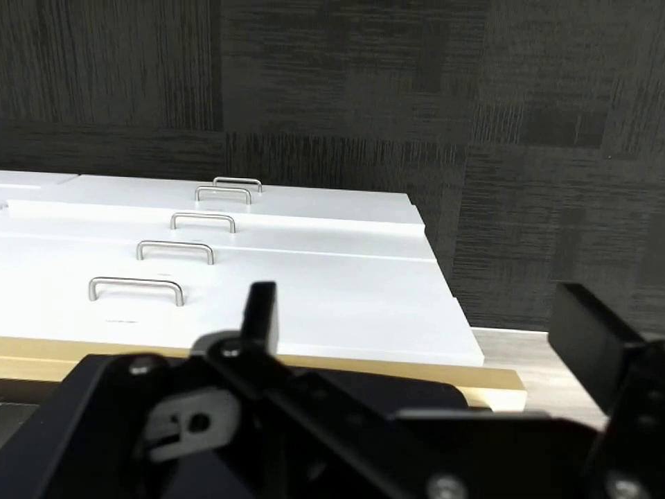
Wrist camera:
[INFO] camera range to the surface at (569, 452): 8.9 cm.
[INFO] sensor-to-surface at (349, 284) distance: 68.9 cm.
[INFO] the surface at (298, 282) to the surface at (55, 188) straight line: 71.3 cm.
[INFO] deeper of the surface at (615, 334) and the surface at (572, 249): The surface at (572, 249).
